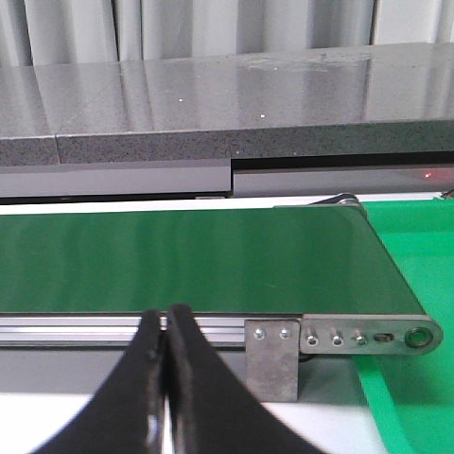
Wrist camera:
What's the camera's distance to the green tray at (415, 392)?
(A) 31.3 centimetres
(B) 18.7 centimetres
-> A
Is the green tray at (415, 392) leftwards compared to the claw?
(A) Yes
(B) No
-> B
My hand camera: how far up or down to the green tray at (415, 392) from my aim?
(A) down: 14.9 centimetres
(B) up: 14.9 centimetres
-> A
